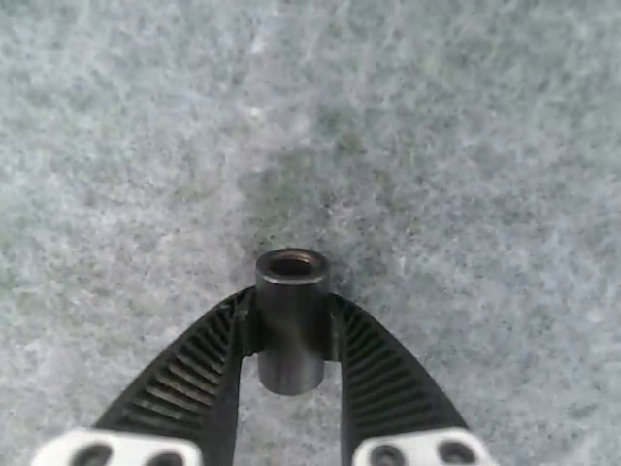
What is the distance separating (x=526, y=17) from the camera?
0.10 m

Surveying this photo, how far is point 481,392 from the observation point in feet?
0.43

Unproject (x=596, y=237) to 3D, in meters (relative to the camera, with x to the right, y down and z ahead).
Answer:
(0.076, 0.001, 0.120)

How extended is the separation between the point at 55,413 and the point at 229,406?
0.238ft

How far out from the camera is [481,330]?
127 mm

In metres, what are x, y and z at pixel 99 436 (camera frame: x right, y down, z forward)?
(-0.037, 0.034, 0.074)

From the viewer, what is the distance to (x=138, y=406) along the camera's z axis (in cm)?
8.3

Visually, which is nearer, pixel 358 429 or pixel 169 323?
pixel 358 429

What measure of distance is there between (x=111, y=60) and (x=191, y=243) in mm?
49

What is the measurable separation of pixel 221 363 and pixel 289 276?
0.03 m

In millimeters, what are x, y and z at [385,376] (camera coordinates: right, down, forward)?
(14, 30, 94)

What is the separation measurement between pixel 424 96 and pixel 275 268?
57 millimetres

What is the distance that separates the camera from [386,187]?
0.12 meters

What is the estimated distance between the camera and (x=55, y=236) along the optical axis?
0.386 ft

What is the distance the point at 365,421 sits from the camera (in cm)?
8.4

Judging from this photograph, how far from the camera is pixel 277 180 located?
4.49 inches

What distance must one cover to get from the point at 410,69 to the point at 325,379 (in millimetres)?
88

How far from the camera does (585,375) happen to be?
0.429 ft

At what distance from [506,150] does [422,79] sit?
29 mm

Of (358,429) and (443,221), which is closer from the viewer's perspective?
(358,429)
